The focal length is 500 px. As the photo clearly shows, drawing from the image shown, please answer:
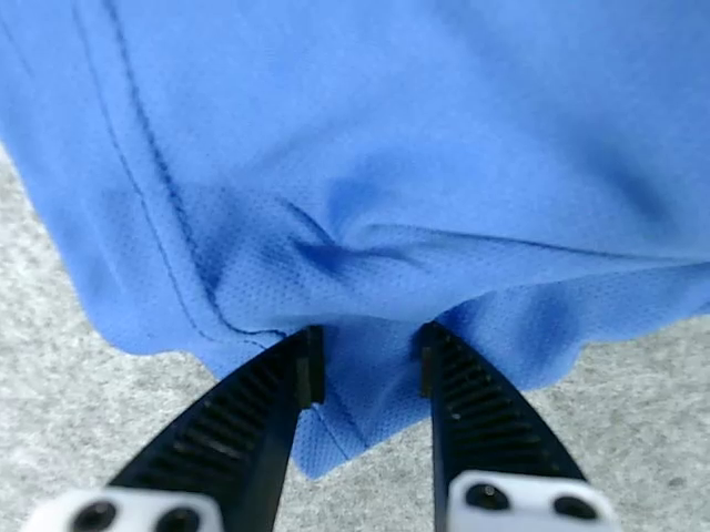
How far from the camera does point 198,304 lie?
0.114m

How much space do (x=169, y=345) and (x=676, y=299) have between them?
11.5 cm

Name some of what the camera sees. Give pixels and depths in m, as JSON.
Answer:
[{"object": "blue shirt", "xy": [422, 166], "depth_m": 0.101}]

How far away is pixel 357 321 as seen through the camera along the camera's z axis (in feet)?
0.405

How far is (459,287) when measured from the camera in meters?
0.109

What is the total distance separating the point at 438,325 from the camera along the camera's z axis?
122 mm

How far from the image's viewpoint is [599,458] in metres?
0.146

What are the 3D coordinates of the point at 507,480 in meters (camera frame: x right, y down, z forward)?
(0.025, 0.034, 0.077)

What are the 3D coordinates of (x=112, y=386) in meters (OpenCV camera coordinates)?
(-0.066, 0.037, 0.148)

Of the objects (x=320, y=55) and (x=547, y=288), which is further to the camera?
(x=547, y=288)

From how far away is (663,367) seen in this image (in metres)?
0.127

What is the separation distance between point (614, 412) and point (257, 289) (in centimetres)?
10.1

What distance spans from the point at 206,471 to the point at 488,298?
7.1cm

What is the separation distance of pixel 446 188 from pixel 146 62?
63 mm

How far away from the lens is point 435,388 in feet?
0.341

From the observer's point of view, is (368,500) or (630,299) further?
(368,500)

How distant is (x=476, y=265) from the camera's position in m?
0.106

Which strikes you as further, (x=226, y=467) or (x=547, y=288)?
(x=547, y=288)
